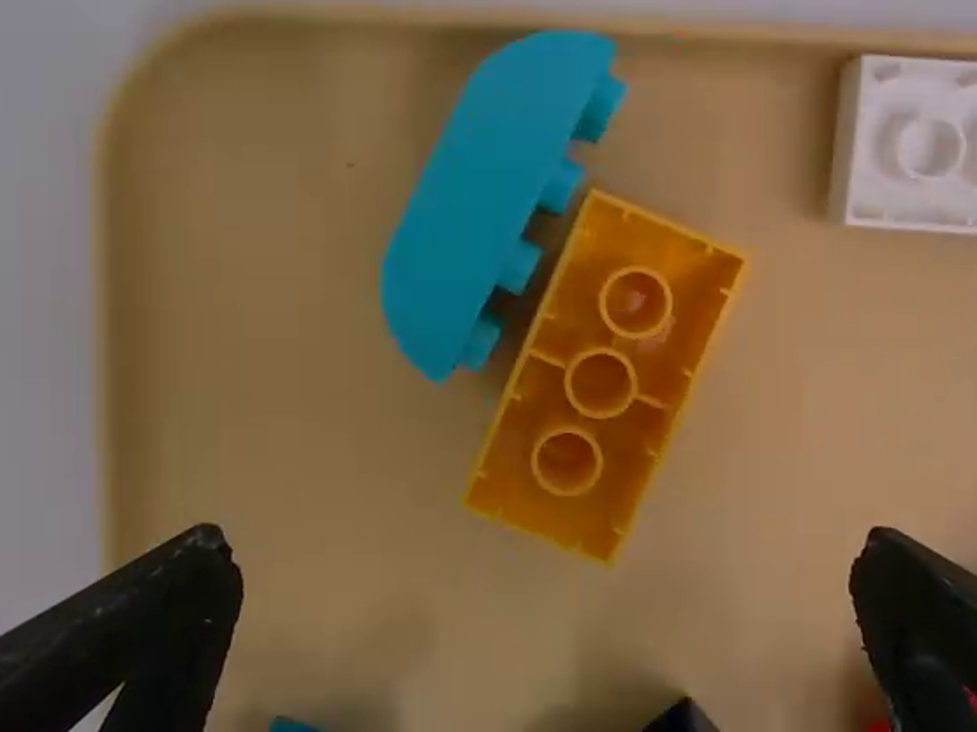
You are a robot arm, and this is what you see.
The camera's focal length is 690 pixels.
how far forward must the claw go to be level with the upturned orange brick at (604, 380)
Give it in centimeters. 4.2 centimeters
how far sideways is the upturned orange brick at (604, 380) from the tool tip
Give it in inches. 0.5 inches to the right
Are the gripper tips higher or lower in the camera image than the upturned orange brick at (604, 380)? lower
